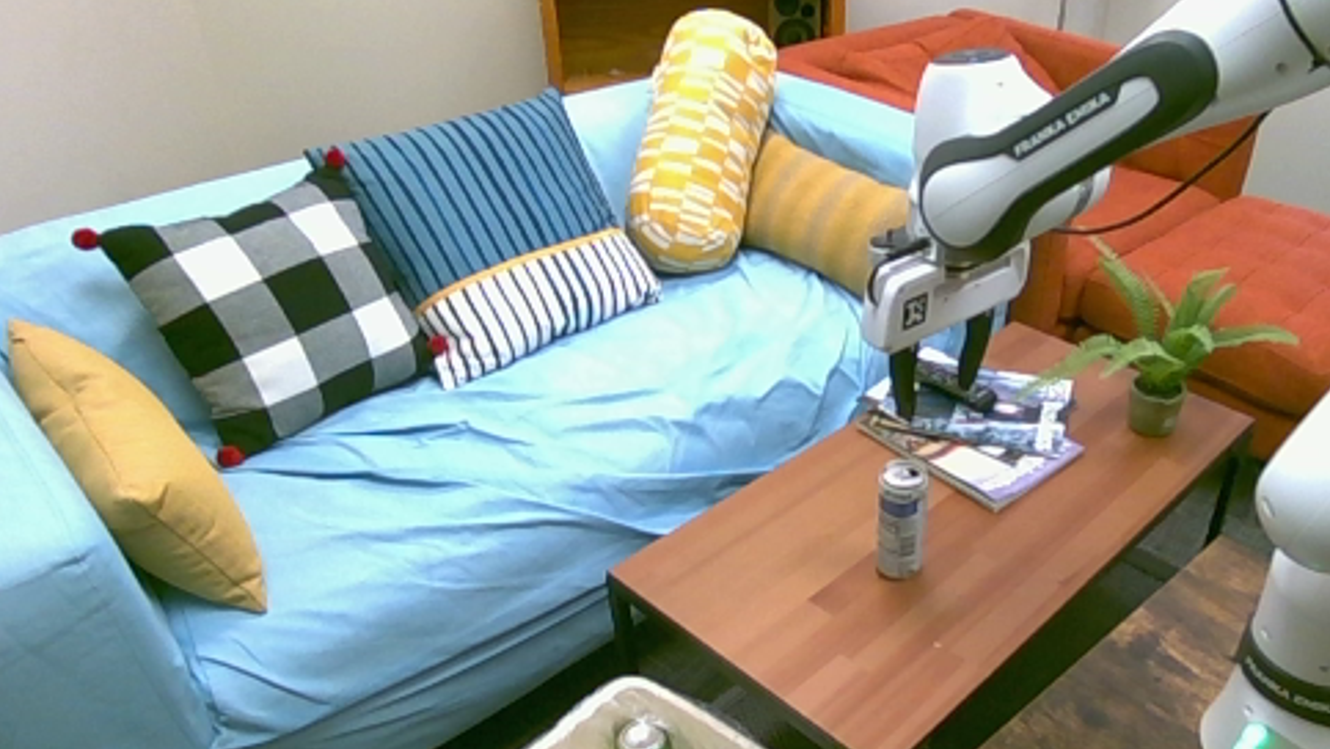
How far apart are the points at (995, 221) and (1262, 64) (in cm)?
20.9
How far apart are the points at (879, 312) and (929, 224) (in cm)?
14.0
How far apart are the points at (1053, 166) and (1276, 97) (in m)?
0.15
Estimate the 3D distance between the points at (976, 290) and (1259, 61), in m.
0.39
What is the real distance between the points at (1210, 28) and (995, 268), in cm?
37.7
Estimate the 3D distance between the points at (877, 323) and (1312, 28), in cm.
43.0
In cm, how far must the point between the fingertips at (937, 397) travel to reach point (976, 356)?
5.7
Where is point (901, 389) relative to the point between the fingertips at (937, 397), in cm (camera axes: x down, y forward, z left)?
-0.6, -4.6, 4.0
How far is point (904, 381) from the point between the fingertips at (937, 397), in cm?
7.1
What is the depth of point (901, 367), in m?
1.06
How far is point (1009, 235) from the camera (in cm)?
83.2
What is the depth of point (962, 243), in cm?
84.9
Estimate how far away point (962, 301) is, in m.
1.05
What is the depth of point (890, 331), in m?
0.99
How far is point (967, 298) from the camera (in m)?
1.05
